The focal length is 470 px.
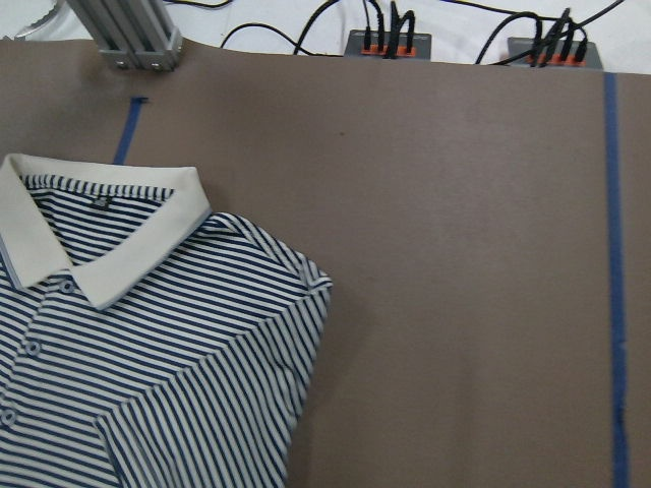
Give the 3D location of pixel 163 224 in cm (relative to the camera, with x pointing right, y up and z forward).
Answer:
(-12.6, 1.4, 36.3)

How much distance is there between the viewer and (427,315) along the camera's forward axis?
340 mm

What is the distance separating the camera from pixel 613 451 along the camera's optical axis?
302 mm

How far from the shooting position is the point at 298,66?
417 mm

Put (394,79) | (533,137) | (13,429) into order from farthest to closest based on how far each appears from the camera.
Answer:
(394,79)
(533,137)
(13,429)

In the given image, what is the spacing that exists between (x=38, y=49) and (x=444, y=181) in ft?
1.310

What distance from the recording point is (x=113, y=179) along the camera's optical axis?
38.4 centimetres

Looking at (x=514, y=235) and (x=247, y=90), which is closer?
(x=514, y=235)

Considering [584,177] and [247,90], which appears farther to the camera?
[247,90]

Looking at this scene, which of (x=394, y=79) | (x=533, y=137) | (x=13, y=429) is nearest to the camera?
(x=13, y=429)

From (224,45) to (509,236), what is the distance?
409mm

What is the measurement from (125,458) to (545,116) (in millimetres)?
410

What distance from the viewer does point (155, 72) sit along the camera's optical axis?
1.385 ft

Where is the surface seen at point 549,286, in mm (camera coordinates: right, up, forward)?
(161, -32, 340)

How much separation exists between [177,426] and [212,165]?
0.204 m

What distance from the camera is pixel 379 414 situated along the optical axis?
0.320 metres

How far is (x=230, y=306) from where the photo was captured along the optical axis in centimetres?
35.1

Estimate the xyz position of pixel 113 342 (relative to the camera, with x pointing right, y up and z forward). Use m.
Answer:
(-0.158, -0.074, 0.349)

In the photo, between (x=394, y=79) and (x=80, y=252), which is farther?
(x=394, y=79)

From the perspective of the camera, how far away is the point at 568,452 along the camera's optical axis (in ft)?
0.997

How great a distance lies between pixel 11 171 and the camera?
1.238 feet

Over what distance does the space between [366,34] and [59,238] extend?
35.7 cm

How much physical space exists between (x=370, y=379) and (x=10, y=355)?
26.8cm
